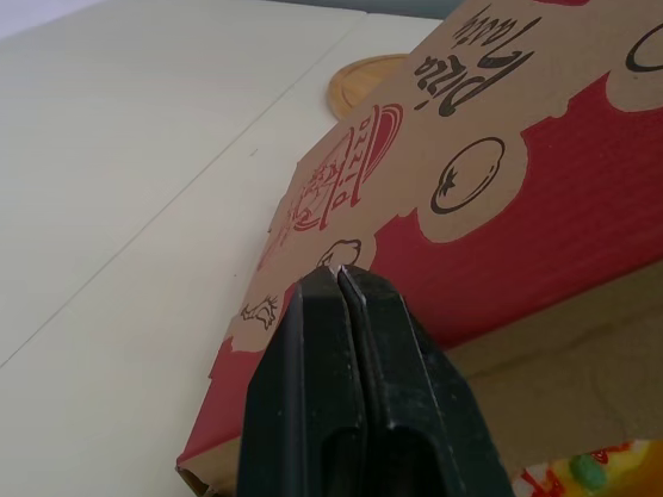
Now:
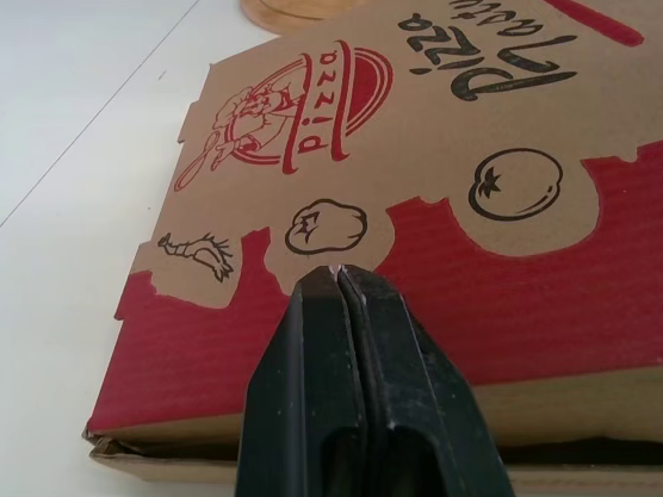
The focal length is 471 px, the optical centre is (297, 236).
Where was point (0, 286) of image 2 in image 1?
[92, 317]
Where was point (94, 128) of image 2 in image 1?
[184, 186]
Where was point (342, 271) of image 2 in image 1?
on the gripper
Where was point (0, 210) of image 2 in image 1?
[96, 247]
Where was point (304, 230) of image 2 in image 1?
hidden
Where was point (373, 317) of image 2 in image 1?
on the gripper
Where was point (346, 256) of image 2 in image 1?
hidden
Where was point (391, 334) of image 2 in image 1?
on the gripper
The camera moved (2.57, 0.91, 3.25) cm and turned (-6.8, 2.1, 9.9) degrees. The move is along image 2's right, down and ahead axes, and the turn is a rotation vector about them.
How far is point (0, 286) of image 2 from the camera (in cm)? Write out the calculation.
Same point in image 1: (92, 317)
Lens distortion: small
Without the rotation = (92, 317) rotated by (6.8, -2.1, -9.9) degrees = (87, 297)
Parallax in x = 87 - 0 = 87 px
Pixels from centre = 87 - 297 = -210 px
Depth = (focal length × move right - pixels from centre × move ahead) / parallax = (471 × 2.57 - (-210) × 3.25) / 87 = (1210.47 - (-682.5)) / 87 = 1892.97 / 87 = 21.8 cm
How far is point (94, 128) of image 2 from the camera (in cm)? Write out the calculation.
Same point in image 1: (184, 186)
Lens distortion: small
Without the rotation = (184, 186) rotated by (6.8, -2.1, -9.9) degrees = (151, 150)
Parallax in x = 151 - 94 = 57 px
Pixels from centre = 151 - 297 = -146 px
Depth = (focal length × move right - pixels from centre × move ahead) / parallax = (471 × 2.57 - (-146) × 3.25) / 57 = (1210.47 - (-474.5)) / 57 = 1684.97 / 57 = 29.6 cm
